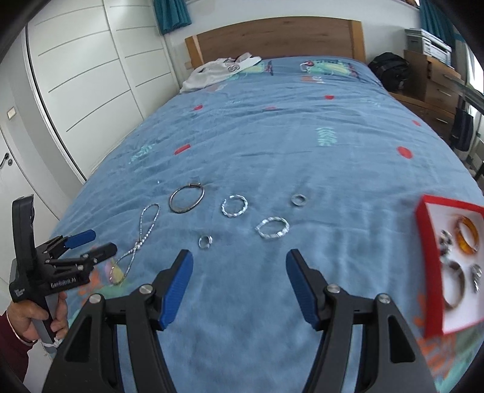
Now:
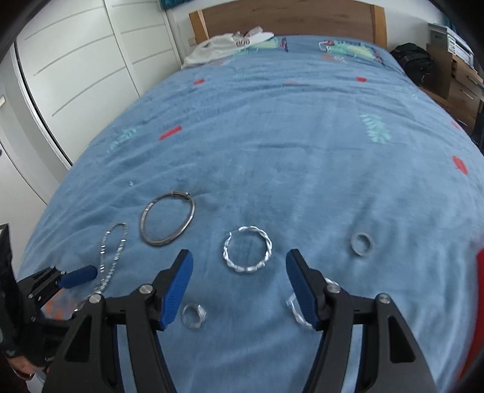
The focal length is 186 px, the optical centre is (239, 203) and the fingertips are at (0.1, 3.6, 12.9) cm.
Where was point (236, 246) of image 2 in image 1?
[228, 205]
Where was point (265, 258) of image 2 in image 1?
[243, 209]
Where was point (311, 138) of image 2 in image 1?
[275, 147]
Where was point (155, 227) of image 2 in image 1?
[179, 203]
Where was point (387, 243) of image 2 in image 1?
[316, 198]
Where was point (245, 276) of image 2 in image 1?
[234, 218]
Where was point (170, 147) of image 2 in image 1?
[184, 158]
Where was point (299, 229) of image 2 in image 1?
[262, 194]
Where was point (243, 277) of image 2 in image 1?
[233, 218]
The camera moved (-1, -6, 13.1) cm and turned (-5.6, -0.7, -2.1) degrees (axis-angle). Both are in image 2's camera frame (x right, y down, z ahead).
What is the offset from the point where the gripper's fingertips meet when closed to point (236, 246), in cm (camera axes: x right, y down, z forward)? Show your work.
Same point in image 1: (228, 205)
Lens distortion: small
With the camera's turn undone = (228, 205) rotated by (5.6, 0.7, 2.1) degrees = (231, 186)
Parallax in y = 186 - 246 = -60 px
Pixels from centre = 186 - 203 = -17 px
Depth = (focal length * move down - pixels from centre * move ahead) / parallax = (186 * (-6) - (-17) * 13.1) / (-60) = (-1116 - (-222.7)) / (-60) = -893.3 / (-60) = 14.9 cm
Right of the camera = (x - centre x) * depth / focal length = (236 - 239) * 14.9 / 186 = -0.2 cm
Down from the camera = (y - centre y) * depth / focal length = (246 - 203) * 14.9 / 186 = 3.4 cm
From the fingertips = (right, down, depth) - fingertips = (-0.2, 3.4, 14.9) - (0.1, 3.6, 12.9) = (-0.3, -0.2, 2.0) cm
Between the fingers? no
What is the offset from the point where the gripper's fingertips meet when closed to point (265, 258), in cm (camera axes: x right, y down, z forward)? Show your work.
Same point in image 1: (243, 209)
Lens distortion: small
With the camera's turn undone = (243, 209) rotated by (5.6, 0.7, 2.1) degrees = (245, 191)
Parallax in y = 191 - 258 = -67 px
Pixels from centre = 191 - 203 = -12 px
Depth = (focal length * move down - pixels from centre * move ahead) / parallax = (186 * (-6) - (-12) * 13.1) / (-67) = (-1116 - (-157.2)) / (-67) = -958.8 / (-67) = 14.3 cm
Right of the camera ~ 2.1 cm
Down from the camera ~ 4.5 cm
From the fingertips = (right, down, depth) - fingertips = (2.1, 4.5, 14.3) - (0.1, 3.6, 12.9) = (2.0, 0.9, 1.4) cm
Between the fingers? maybe
